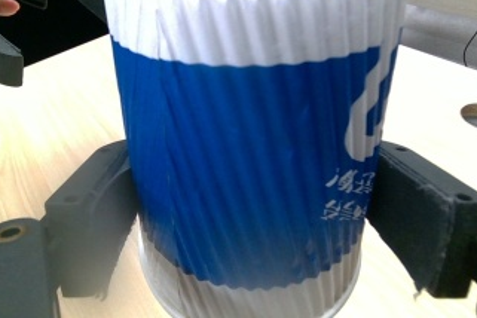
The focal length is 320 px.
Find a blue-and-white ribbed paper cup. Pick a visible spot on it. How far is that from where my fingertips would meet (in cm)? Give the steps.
Where the fingertips would meet: at (244, 157), depth ≈ 11.2 cm
Blue-and-white ribbed paper cup: at (256, 42), depth ≈ 4.9 cm
Ahead = object depth − fingertip depth = 4.9 − 11.2 = -6.3 cm
Right of the fingertips ≈ -0.3 cm
Down from the fingertips ≈ -2.1 cm
Total distance = √(ahead² + right² + down²) = √((-6.3)² + (-0.3)² + (-2.1)²) = 6.6 cm
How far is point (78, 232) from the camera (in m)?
0.06
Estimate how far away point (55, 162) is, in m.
0.37
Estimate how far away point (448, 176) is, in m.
0.07
